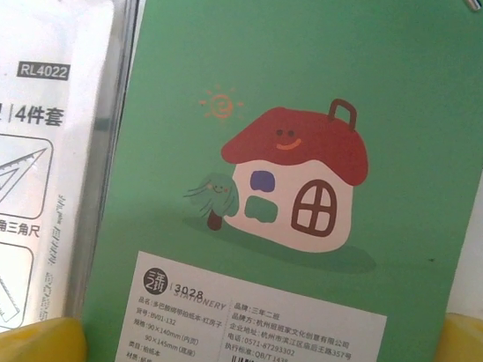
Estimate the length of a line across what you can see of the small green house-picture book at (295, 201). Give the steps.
Real span ≈ 9.2 cm
Opposite edges: (113, 164), (464, 235)
Span in the image = √((464 - 113)² + (235 - 164)²) = 358 px
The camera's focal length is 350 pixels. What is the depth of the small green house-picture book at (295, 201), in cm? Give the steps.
Depth = focal length · real span / span in the image = 350 · 9.2 / 358 = 9.0 cm
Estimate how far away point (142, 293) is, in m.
0.093
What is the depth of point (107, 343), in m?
0.093
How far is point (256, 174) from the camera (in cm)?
9.0
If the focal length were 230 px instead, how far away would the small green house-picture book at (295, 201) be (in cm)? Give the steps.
Depth = focal length · real span / span in the image = 230 · 9.2 / 358 = 5.9 cm
